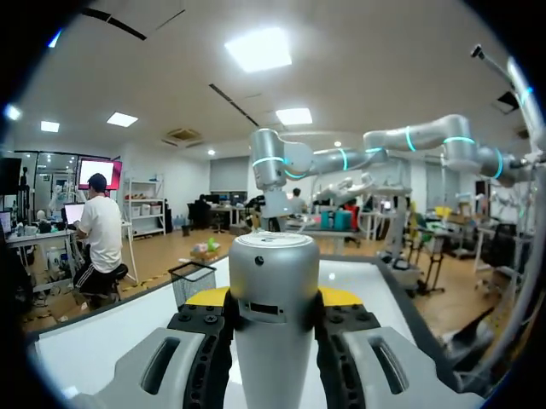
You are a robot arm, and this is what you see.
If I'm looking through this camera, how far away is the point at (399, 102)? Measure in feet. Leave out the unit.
6.5

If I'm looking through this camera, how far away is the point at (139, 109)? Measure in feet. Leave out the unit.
6.9

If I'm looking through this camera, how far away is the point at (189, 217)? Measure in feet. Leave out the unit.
17.7

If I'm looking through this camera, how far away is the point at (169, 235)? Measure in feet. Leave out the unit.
14.0

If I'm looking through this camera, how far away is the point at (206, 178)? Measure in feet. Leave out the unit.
19.9

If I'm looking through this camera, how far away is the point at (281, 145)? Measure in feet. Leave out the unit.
1.8

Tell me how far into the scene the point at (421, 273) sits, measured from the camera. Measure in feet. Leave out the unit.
6.2

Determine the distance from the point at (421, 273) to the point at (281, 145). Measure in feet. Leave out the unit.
8.9

